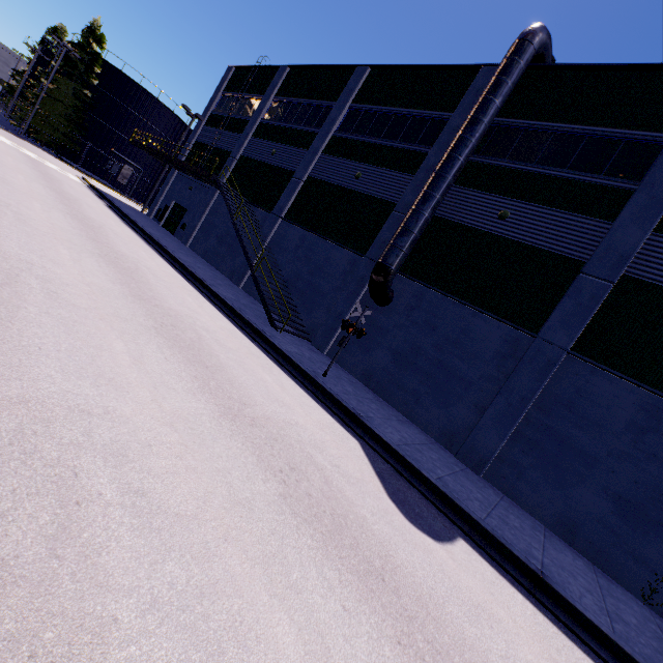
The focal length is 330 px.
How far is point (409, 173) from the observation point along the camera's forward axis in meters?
15.9

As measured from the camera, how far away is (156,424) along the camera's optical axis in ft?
14.5

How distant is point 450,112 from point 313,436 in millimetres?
16269

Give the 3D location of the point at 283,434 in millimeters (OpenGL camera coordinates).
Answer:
(-908, -1942, -6246)

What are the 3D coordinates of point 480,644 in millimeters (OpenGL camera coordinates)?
(1829, -3855, -4078)

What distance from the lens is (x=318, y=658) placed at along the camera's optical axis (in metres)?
2.80

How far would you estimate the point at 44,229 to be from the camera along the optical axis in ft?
31.0

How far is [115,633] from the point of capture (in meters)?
2.20

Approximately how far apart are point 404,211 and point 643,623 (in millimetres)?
14692

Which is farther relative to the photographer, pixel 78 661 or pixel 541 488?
pixel 541 488

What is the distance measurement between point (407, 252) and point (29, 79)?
66450 millimetres

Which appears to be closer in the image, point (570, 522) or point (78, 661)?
point (78, 661)

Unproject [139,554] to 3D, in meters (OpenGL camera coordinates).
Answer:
(-1.59, -1.85, -2.74)

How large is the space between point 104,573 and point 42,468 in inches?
45.2

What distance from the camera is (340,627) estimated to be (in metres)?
3.19

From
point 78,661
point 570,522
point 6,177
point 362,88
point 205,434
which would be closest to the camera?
point 78,661

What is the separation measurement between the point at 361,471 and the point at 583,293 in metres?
9.45

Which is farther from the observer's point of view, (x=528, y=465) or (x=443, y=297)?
(x=443, y=297)

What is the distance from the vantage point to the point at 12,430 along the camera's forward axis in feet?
10.2

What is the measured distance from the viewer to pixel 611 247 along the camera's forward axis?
1061 cm

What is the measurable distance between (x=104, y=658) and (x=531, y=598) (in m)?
6.90

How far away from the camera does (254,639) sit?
2.65m

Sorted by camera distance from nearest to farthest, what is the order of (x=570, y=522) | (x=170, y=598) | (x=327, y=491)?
(x=170, y=598)
(x=327, y=491)
(x=570, y=522)
